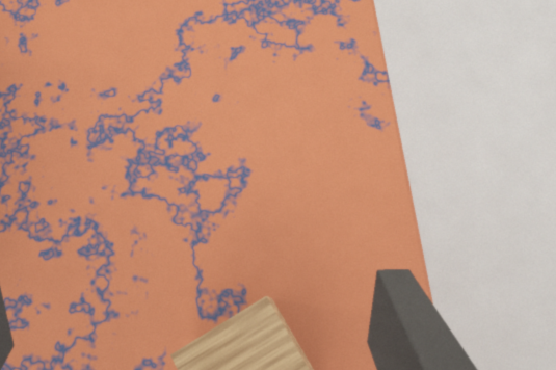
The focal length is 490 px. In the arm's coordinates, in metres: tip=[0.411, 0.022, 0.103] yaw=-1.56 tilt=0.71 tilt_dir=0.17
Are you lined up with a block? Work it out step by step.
Block: at (249, 367)
Going straight down, the gripper lands at: (239, 309)
Gap right in the image ≈ 0.008 m
Gap up in the image ≈ -0.019 m
Image right, in the arm's axes = (cos(yaw), sin(yaw)) = (cos(-1.56), sin(-1.56)) = (0.011, -1.000)
Image up, in the arm's axes = (-sin(yaw), cos(yaw)) = (1.000, 0.011)
Move = gap right · image right + gap up · image up = 0.008 · (0.011, -1.000) + (-0.019) · (1.000, 0.011) = (-0.019, -0.008) m
Target = tip + move = (0.411, 0.022) + (-0.019, -0.008) = (0.392, 0.014) m
Length of the move = √((-0.019)² + (-0.008)²) = 0.021 m
Lined up (within 0.02 m)? 0.021 ≥ 0.02, so no
